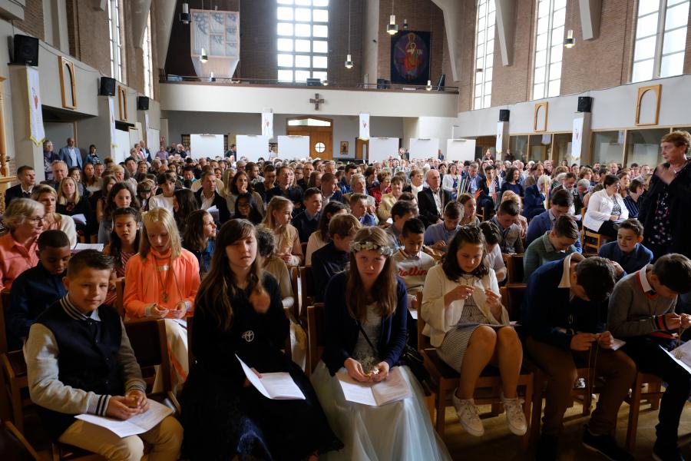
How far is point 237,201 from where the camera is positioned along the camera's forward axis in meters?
5.54

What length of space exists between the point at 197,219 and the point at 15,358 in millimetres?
1608

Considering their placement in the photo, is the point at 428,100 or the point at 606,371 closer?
the point at 606,371

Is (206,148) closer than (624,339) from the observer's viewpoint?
No

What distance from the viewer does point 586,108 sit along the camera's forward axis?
1424 centimetres

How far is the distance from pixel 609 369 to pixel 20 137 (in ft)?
29.2

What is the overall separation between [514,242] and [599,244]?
2220mm

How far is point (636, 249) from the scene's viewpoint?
4.10m

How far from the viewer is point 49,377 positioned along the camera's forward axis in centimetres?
209

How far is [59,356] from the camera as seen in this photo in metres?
2.17

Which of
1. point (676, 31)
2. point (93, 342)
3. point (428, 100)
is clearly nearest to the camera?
point (93, 342)

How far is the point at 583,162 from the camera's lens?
47.5 feet

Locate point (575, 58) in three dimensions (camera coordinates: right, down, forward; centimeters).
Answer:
(685, -513, 1510)

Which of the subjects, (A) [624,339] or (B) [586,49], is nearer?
(A) [624,339]

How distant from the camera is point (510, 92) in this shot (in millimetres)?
18516

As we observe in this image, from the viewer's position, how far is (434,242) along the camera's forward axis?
15.2ft

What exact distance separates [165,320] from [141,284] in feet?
1.06

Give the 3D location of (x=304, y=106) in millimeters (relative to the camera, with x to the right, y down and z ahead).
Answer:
(-1740, -5251, 21469)

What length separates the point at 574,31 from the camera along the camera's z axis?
1502cm

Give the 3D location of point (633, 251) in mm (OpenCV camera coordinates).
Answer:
(2330, 171, 4098)

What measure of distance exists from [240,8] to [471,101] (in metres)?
12.3

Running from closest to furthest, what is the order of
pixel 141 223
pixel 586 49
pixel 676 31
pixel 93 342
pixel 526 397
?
pixel 93 342 → pixel 526 397 → pixel 141 223 → pixel 676 31 → pixel 586 49

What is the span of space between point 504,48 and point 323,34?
35.6 ft
